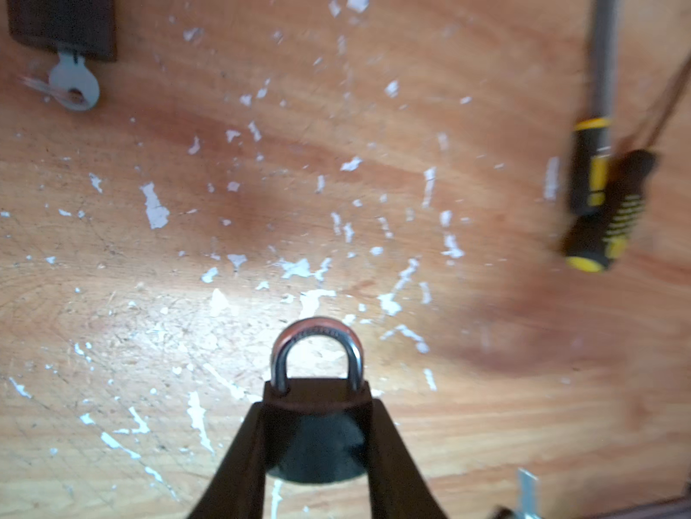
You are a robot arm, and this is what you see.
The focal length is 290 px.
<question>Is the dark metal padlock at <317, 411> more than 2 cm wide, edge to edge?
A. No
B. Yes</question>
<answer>B</answer>
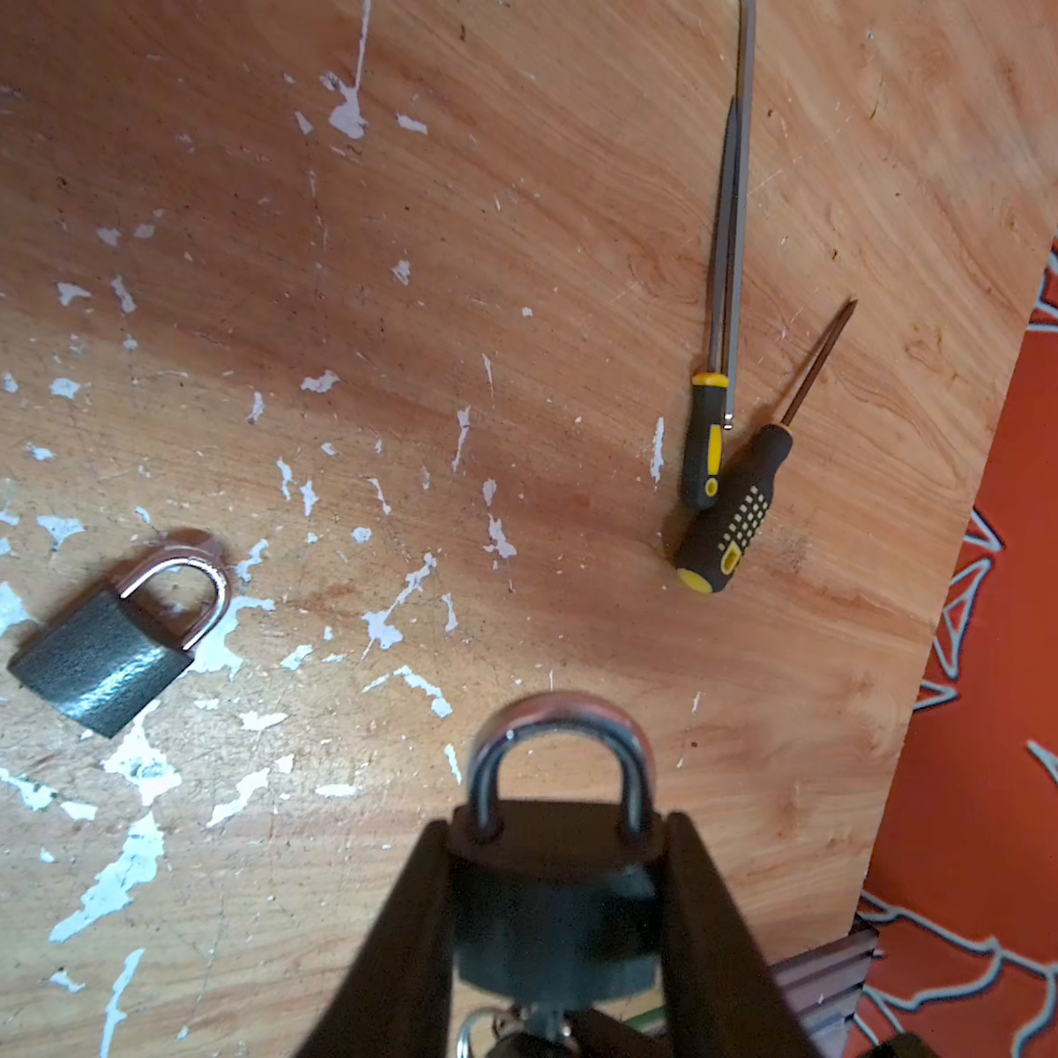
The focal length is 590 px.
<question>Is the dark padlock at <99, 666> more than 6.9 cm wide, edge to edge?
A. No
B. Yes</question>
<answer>A</answer>
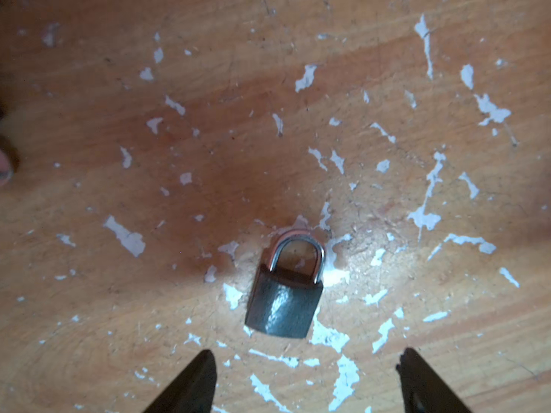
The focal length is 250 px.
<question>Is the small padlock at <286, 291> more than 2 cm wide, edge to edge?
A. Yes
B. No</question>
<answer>A</answer>
